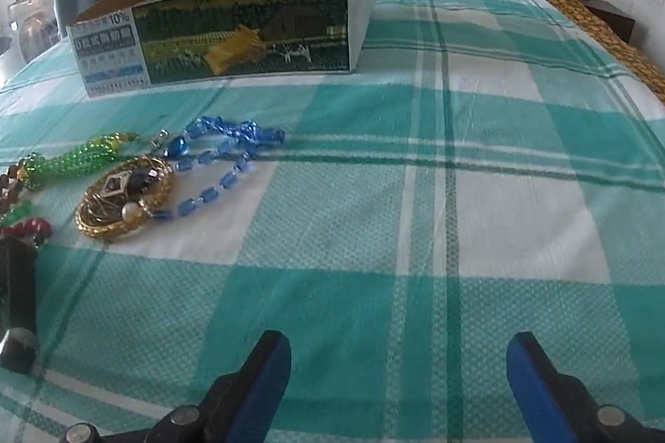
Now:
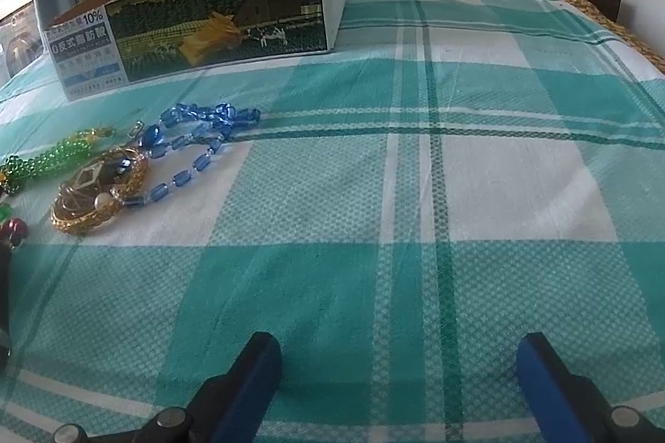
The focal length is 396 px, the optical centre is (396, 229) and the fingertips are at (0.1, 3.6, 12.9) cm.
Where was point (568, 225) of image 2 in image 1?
[565, 266]
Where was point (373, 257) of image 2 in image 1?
[389, 287]
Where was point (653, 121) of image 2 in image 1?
[655, 162]
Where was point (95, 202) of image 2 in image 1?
[123, 212]
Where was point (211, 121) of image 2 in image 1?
[236, 138]
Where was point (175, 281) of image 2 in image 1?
[205, 298]
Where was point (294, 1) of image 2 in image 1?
[320, 21]
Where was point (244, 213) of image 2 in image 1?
[270, 236]
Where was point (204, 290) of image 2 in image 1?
[233, 309]
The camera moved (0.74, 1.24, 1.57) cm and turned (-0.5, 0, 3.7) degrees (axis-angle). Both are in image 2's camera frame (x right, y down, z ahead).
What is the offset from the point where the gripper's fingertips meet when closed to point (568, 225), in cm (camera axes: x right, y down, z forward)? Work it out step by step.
In image 1: (565, 266)
Lens distortion: too large to triangulate
Estimated depth: about 15.8 cm
Right of the camera: about 7.3 cm
Down from the camera: about -0.2 cm
Offset = (right, down, depth) - fingertips = (7.3, -0.2, 15.8) - (0.1, 3.6, 12.9) = (7.2, -3.8, 2.9) cm
If I closed now, would that point be between the fingertips? no
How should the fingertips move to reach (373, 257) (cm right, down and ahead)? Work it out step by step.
In image 1: (389, 287)
Lens distortion: small
With the camera's turn undone = (389, 287) rotated by (0.5, 0, -3.7) degrees = (393, 284)
Shift in y = 284 - 257 = 27 px
Pixels from centre = 284 - 229 = 55 px
Depth = (focal length * move down - pixels from centre * move ahead) / shift = (396 * 1.24 - 55 * 1.57) / 27 = (491.04 - 86.35) / 27 = 404.69 / 27 = 15.0 cm
Right of the camera = (x - centre x) * depth / focal length = (373 - 396) * 15.0 / 396 = -0.9 cm
Down from the camera = (y - centre y) * depth / focal length = (257 - 229) * 15.0 / 396 = 1.1 cm
Offset = (right, down, depth) - fingertips = (-0.9, 1.1, 15.0) - (0.1, 3.6, 12.9) = (-1.0, -2.5, 2.1) cm
If I closed now, would that point be between the fingertips? no
